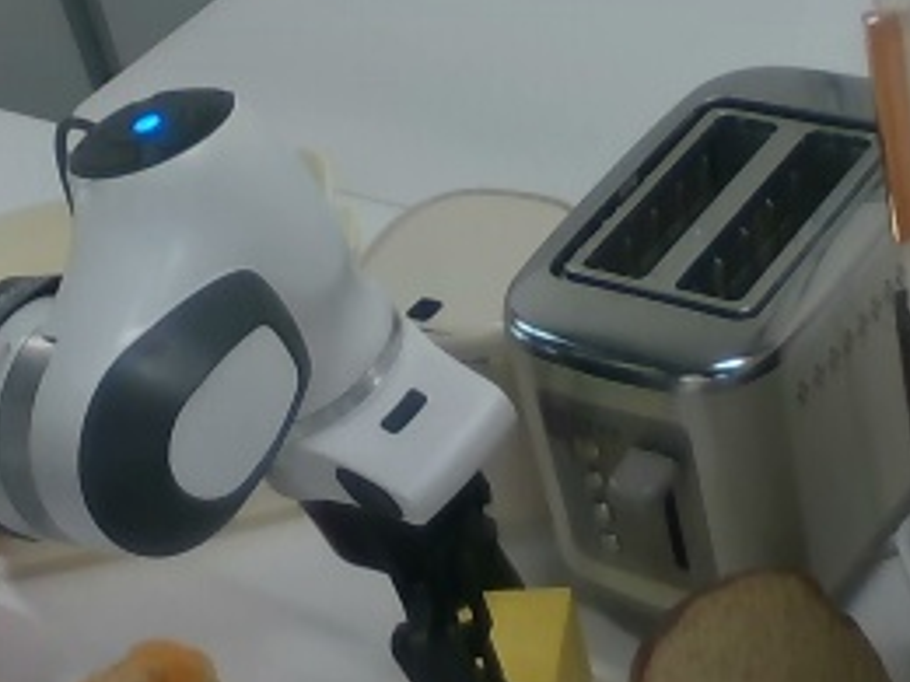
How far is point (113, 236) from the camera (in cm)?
78.9
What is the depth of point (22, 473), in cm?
78.0
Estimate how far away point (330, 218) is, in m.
0.847
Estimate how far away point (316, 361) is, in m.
0.845
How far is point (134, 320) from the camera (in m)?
0.777
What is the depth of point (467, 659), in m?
0.913
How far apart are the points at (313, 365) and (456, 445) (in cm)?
6.5
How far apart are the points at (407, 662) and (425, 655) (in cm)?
0.8
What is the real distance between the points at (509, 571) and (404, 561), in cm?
13.2
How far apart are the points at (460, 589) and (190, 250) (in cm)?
23.9
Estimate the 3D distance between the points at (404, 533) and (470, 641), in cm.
7.1
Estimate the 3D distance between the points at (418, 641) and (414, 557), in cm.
3.6
